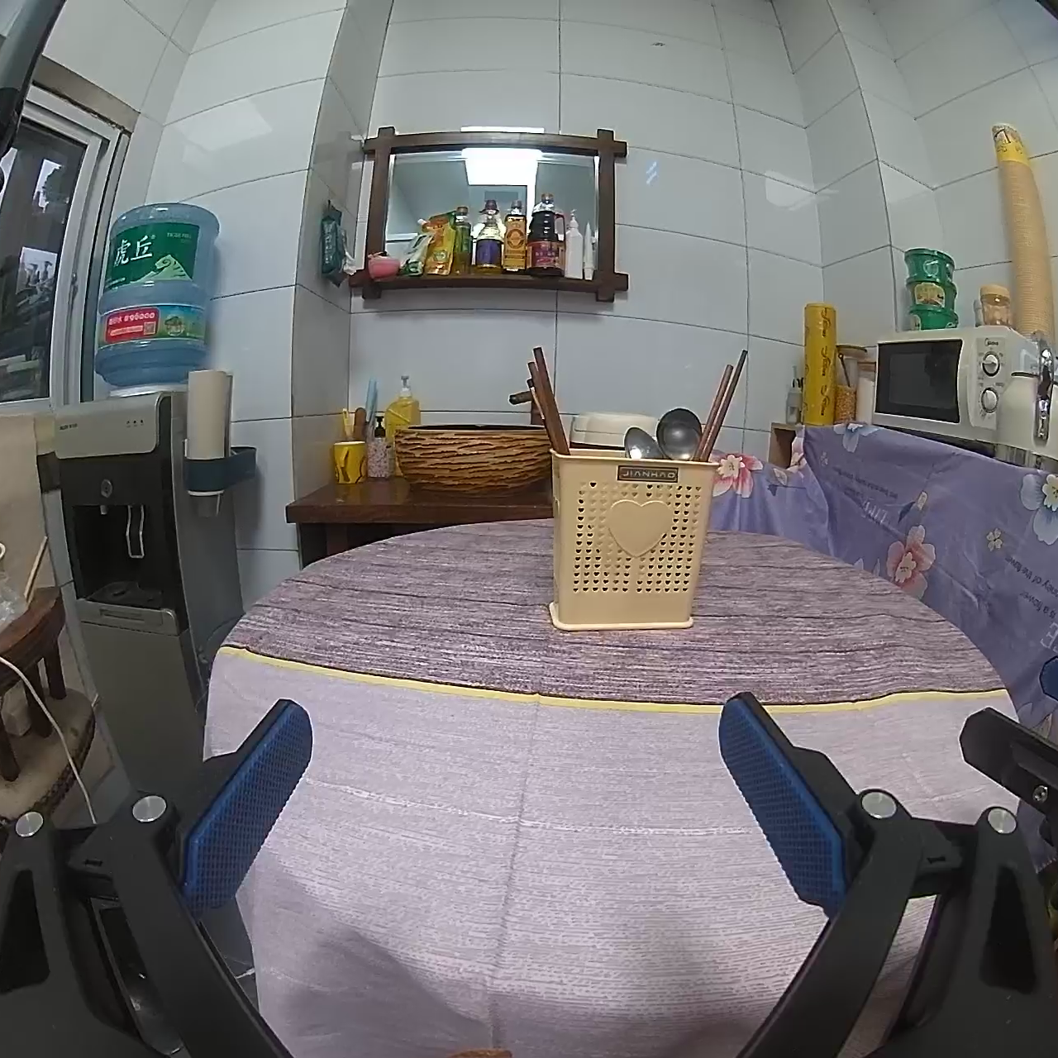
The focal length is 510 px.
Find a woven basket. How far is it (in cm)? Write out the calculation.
Location: (475, 460)
Opposite edges: (471, 493), (472, 426)
Size in the image = √((472 − 471)² + (493 − 426)²) = 67 px
Real size ≈ 14.0 cm
Distance = focal length × real size ÷ size in the image = 510 × 14.0 ÷ 67 = 106.6 cm
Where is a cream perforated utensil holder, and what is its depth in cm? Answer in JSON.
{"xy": [627, 520], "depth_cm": 42.1}
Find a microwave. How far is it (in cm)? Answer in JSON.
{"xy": [917, 393], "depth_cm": 85.5}
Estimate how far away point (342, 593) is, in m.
0.517
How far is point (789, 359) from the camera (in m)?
1.359
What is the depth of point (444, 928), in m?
0.165
